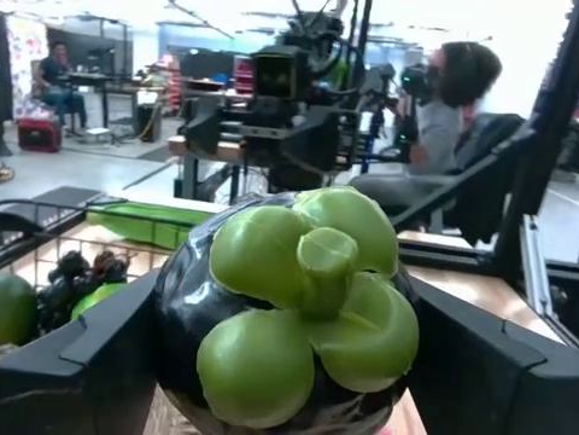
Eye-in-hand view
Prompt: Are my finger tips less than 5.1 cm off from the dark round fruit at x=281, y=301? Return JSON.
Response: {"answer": true}

